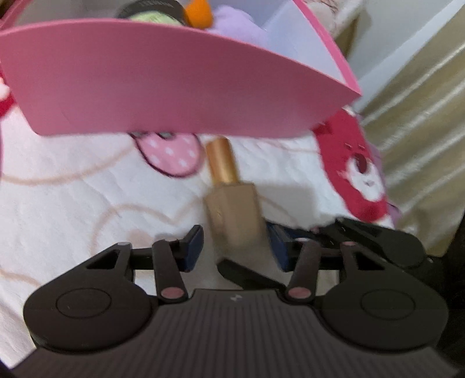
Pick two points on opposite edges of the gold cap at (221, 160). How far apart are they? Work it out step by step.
Physical size ≈ 2.3 cm
Endpoints: (208, 164), (234, 158)
Size in the image = sqrt((234 - 208)^2 + (164 - 158)^2) = 27 px
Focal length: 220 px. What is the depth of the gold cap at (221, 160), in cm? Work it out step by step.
Distance from the camera = focal length * physical size / size in the image = 220 * 2.3 / 27 = 18.7 cm
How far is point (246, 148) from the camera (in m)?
0.224
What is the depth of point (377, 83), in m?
0.683
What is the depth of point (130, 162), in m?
0.164
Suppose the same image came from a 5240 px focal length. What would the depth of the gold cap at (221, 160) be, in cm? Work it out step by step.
Distance from the camera = focal length * physical size / size in the image = 5240 * 2.3 / 27 = 446.4 cm
